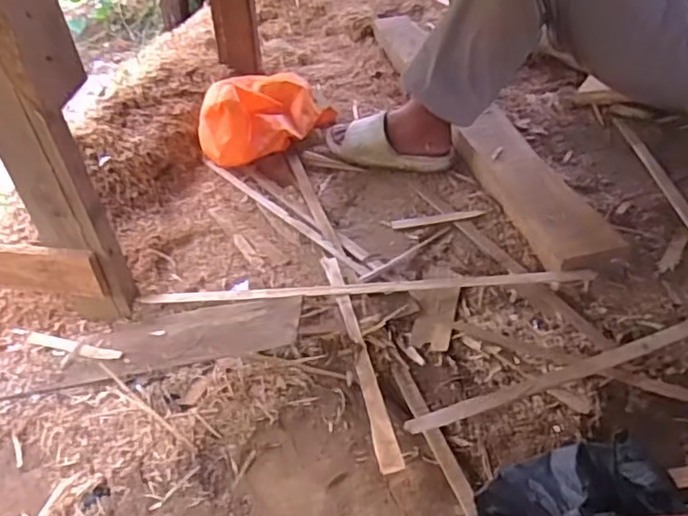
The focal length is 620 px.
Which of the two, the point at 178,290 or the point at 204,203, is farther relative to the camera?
the point at 204,203

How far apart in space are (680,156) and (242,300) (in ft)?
3.21

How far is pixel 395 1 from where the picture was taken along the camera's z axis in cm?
216.7

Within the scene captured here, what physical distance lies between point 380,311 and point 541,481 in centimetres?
37.4

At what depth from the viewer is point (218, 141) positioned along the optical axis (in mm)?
1411

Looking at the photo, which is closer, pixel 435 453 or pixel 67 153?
pixel 435 453

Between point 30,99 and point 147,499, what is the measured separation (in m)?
0.57

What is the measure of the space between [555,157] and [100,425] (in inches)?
42.37

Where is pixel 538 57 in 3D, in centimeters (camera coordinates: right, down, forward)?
(54.4, -56.2, 176.0)

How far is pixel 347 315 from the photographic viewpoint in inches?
40.33

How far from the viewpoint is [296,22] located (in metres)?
2.09

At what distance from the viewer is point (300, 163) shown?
56.51 inches

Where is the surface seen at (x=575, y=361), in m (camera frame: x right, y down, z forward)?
(0.342, 0.153, 0.928)

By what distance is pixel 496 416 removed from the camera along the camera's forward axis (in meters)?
0.88

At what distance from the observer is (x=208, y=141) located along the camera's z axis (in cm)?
143.0

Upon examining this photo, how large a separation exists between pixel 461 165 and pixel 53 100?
0.85m

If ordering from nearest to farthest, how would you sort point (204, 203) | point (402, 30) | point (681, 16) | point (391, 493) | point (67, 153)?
point (391, 493) < point (67, 153) < point (681, 16) < point (204, 203) < point (402, 30)

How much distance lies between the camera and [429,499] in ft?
2.67

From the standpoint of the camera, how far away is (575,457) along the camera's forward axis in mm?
736

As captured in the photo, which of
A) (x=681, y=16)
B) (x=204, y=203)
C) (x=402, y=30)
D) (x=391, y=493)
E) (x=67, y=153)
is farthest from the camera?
(x=402, y=30)

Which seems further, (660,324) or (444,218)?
(444,218)

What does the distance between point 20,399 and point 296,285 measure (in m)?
0.54

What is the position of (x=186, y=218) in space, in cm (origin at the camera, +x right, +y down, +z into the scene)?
(-33.3, -8.4, 128.5)
